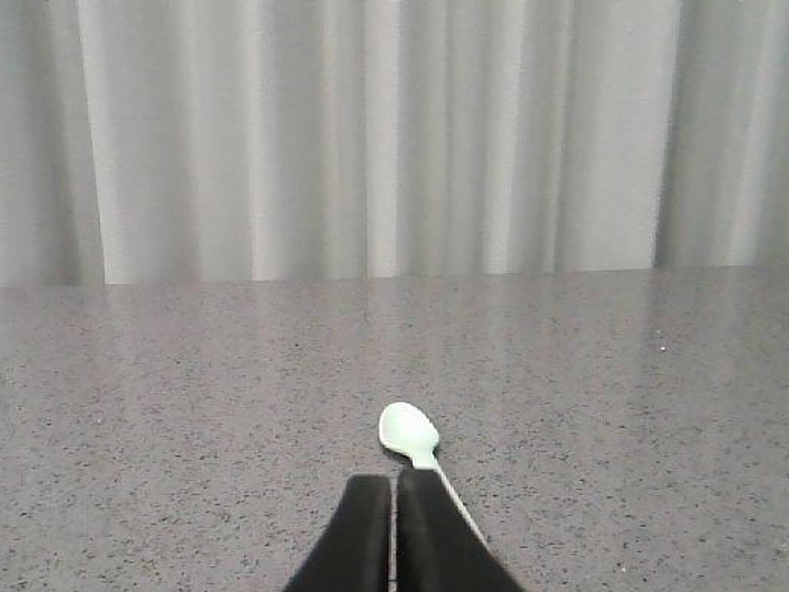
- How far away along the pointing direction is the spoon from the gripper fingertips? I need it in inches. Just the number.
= 10.3
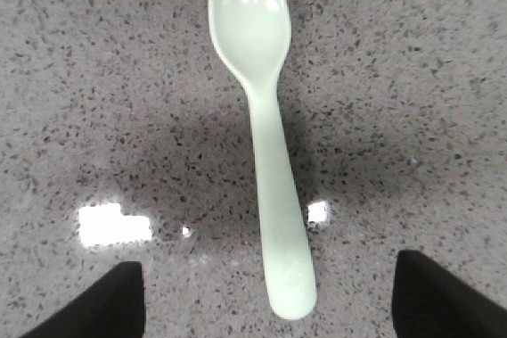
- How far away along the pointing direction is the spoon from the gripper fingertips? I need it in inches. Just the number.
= 3.4
